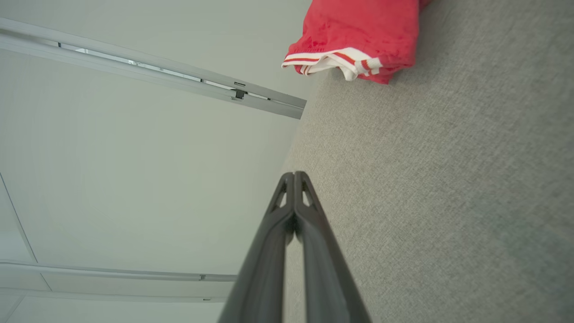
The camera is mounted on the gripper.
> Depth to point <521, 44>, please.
4.2 inches.
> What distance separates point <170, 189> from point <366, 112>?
29.3 inches.
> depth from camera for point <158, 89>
23.4 inches.
